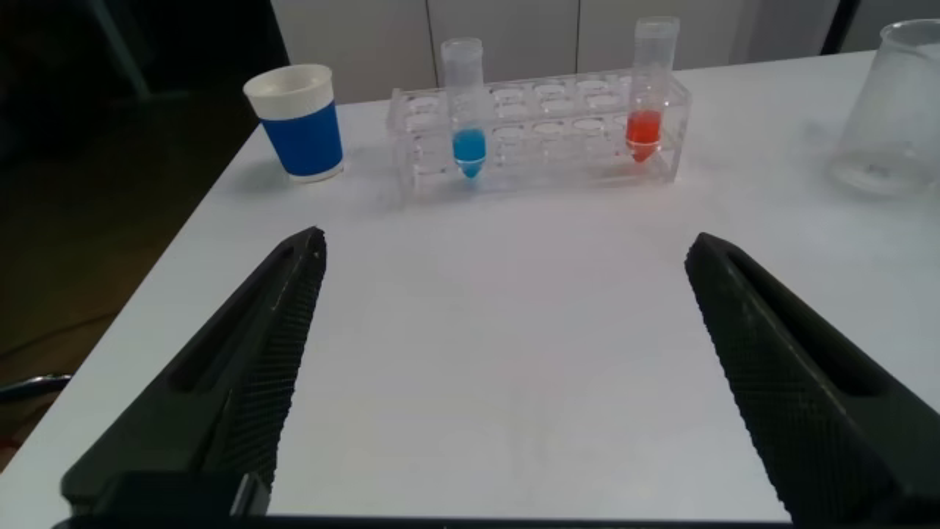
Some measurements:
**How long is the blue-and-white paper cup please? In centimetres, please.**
10.8

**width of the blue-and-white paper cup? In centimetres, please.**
6.4

